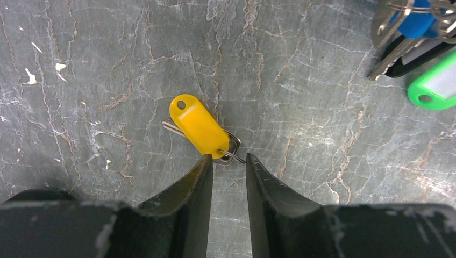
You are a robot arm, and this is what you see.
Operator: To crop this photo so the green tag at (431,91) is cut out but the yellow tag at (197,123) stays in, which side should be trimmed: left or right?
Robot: right
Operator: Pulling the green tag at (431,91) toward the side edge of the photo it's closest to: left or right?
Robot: right
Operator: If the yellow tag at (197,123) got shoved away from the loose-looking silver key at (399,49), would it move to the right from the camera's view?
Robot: no
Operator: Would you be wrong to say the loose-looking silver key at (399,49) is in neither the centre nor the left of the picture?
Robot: no
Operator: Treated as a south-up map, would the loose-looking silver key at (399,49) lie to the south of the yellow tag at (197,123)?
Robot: yes
